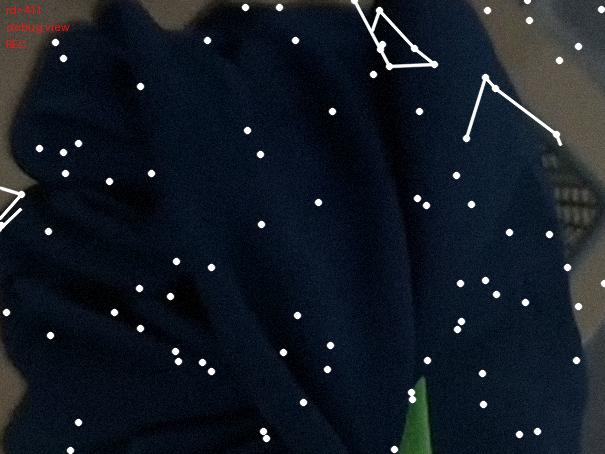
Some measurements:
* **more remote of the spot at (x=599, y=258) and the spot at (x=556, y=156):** the spot at (x=599, y=258)
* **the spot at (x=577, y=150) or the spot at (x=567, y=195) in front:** the spot at (x=567, y=195)
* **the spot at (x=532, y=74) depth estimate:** 61.3cm
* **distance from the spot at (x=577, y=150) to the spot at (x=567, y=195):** 11.5cm
